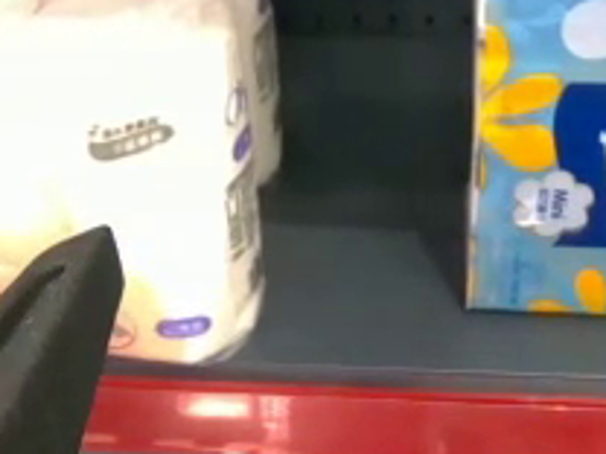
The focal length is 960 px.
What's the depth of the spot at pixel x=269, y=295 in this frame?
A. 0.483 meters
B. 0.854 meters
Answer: A.
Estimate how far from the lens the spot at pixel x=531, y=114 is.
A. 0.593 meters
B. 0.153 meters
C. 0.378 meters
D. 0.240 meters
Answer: C.
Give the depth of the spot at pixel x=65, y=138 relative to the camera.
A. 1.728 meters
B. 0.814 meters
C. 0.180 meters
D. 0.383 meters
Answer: D.
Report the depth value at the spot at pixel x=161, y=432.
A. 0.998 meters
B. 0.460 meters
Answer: B.
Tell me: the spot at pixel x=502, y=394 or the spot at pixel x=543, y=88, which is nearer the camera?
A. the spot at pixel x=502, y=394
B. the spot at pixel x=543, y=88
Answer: B.
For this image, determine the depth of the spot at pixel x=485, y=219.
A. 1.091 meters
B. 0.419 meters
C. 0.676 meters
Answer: B.
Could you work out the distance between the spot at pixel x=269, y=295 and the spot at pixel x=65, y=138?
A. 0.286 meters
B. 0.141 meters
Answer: B.
